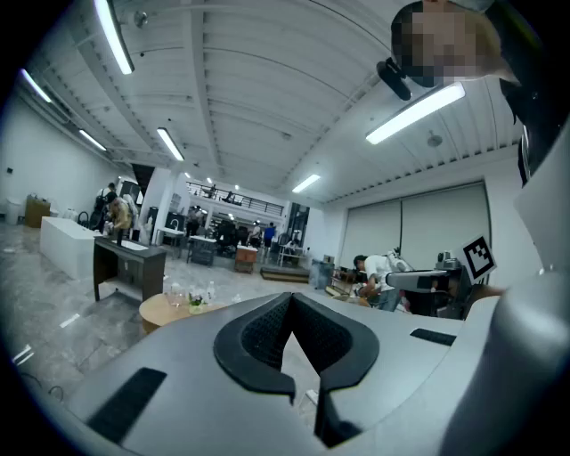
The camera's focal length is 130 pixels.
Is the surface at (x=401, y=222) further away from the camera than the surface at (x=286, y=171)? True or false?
False

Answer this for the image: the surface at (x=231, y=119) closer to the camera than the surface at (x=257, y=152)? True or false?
True

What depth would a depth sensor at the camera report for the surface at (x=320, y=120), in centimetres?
155 cm.

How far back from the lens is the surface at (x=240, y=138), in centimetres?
It's about 218 cm away.

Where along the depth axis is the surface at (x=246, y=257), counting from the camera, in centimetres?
Looks like 371 cm.

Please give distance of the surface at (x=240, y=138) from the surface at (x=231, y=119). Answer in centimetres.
roughly 46 cm

